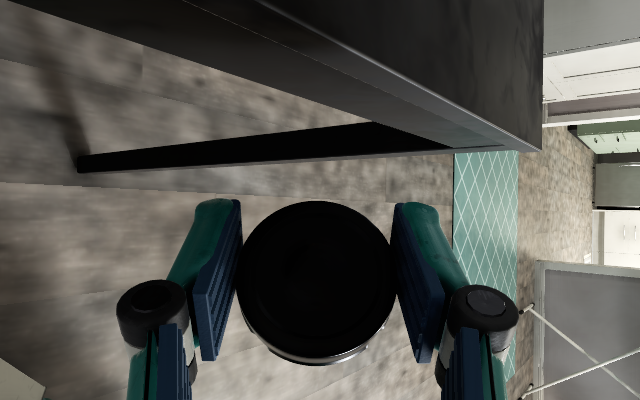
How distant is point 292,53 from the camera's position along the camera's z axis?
14.8 centimetres

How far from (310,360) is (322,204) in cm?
4.7

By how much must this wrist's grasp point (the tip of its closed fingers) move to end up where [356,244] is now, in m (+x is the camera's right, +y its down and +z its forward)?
(0.012, -0.003, 0.003)

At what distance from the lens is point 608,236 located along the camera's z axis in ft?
20.350

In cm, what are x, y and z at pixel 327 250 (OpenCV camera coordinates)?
(0.2, 1.6, 13.6)

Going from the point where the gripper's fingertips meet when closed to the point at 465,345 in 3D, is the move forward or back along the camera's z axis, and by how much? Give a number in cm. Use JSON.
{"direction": "back", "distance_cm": 4.5}

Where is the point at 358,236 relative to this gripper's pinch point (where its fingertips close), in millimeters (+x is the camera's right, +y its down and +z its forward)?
(13, -6, 4)

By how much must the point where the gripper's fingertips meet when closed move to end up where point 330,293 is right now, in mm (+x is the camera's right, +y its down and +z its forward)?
(4, 10, -5)

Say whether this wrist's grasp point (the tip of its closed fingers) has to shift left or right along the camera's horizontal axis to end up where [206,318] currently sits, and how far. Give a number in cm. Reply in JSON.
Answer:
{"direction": "left", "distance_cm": 2.6}

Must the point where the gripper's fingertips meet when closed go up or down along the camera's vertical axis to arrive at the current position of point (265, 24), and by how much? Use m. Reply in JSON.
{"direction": "up", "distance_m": 0.064}

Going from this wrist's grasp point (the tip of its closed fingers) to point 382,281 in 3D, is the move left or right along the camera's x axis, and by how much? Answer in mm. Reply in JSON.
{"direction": "right", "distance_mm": 19}

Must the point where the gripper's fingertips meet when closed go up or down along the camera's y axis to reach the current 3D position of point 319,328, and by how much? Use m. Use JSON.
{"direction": "down", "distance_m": 0.020}

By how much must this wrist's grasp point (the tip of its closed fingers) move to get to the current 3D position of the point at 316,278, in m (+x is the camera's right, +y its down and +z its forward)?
(0.000, 0.006, -0.004)

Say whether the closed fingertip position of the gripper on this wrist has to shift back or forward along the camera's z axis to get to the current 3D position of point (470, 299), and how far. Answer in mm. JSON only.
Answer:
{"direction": "back", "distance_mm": 35}

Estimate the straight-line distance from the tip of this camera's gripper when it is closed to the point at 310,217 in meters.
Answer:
0.013

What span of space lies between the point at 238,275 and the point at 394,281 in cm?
4.6

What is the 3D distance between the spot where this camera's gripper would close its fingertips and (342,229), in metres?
0.012

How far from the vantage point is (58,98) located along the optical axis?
753 millimetres

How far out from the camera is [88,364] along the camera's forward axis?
79.6 cm

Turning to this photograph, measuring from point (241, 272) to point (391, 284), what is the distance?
0.045m
